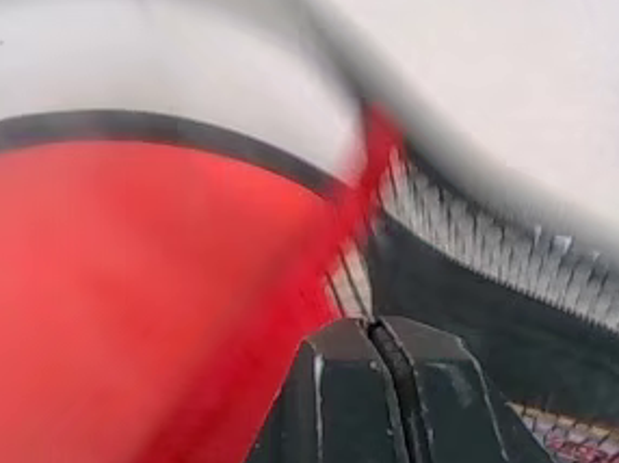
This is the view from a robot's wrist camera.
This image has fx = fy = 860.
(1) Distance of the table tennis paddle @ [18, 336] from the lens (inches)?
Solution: 8.2in
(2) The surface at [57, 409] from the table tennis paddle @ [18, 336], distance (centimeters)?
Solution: 2.9cm
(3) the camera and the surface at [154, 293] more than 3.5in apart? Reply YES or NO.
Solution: YES
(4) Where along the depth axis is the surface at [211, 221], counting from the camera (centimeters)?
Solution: 23.9cm
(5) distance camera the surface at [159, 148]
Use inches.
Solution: 10.8in
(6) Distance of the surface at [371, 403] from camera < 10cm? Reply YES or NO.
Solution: YES
